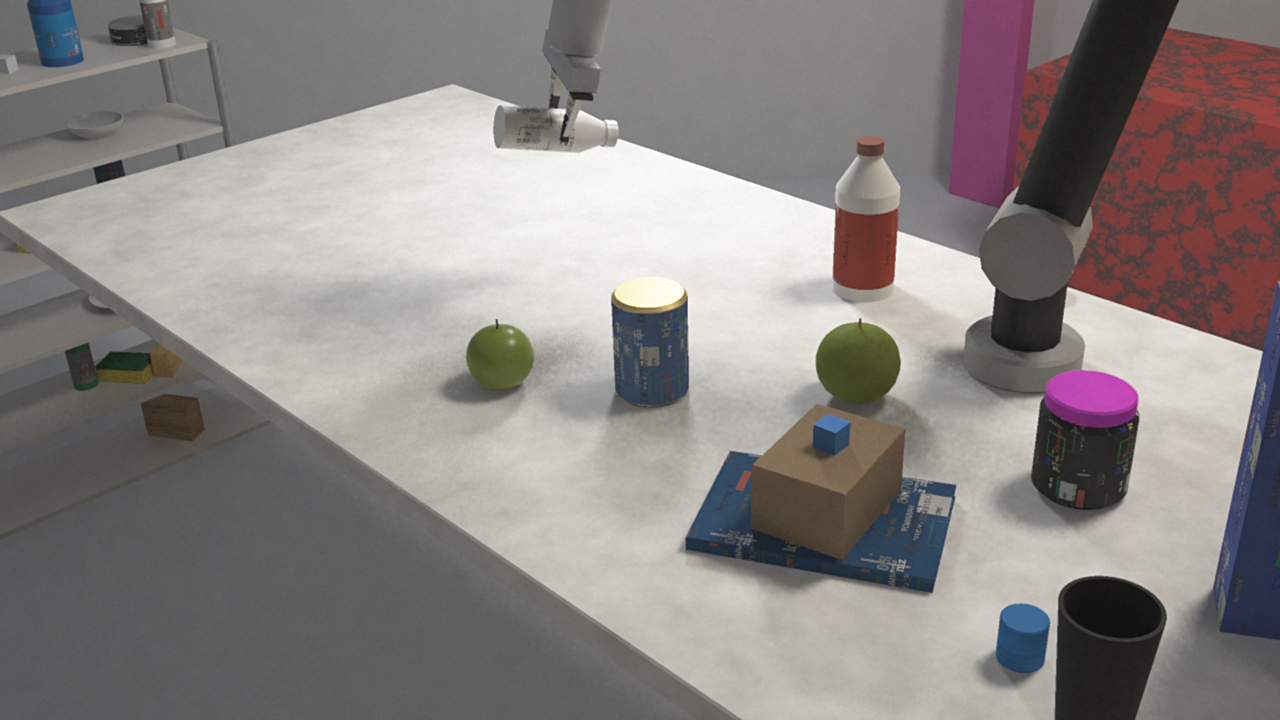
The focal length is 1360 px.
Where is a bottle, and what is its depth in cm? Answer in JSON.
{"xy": [866, 226], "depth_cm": 148.3}
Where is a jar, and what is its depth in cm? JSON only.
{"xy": [1085, 439], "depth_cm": 112.5}
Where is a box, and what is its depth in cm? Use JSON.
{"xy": [827, 484], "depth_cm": 107.4}
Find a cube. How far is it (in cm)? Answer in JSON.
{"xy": [831, 434], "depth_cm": 110.3}
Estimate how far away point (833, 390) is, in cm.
130.9
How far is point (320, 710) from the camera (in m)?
2.056
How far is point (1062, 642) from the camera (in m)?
0.877
